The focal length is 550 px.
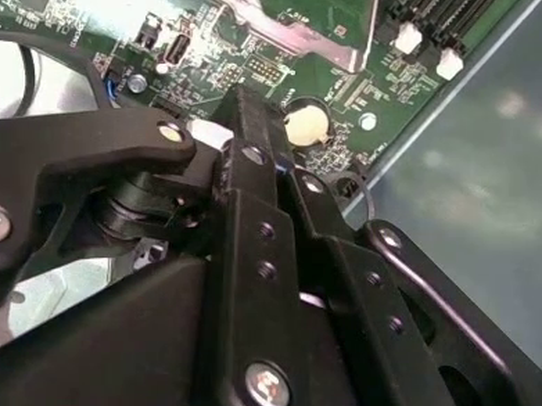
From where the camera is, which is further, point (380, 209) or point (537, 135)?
point (380, 209)

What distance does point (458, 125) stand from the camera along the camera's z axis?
223mm

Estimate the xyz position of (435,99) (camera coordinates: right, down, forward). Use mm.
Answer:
(70, -45, 240)

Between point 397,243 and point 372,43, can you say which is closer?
point 397,243

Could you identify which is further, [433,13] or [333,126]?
[333,126]

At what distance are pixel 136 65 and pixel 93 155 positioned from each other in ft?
0.464

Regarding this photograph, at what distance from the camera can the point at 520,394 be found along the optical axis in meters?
0.096

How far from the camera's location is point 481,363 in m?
0.103

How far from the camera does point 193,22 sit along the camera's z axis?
8.40 inches

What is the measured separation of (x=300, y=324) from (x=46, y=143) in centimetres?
4.9

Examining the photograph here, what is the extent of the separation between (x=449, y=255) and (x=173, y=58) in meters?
0.123

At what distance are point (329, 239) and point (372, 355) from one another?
0.092 ft

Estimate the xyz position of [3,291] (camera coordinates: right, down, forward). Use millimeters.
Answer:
(-34, 12, 68)

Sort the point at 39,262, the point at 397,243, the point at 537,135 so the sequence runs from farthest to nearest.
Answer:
the point at 537,135 → the point at 397,243 → the point at 39,262

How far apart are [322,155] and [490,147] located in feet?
0.247

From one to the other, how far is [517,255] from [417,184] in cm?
6.2

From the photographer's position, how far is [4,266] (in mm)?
65

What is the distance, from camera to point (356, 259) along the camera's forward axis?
102 millimetres

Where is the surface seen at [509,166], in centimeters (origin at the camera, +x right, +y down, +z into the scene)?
(7.9, -1.3, 19.2)

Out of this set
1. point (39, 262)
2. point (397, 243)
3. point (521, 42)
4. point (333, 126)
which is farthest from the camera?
point (333, 126)

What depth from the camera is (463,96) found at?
0.228 metres

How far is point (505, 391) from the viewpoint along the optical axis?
0.098 metres

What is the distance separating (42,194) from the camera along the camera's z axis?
0.083 m
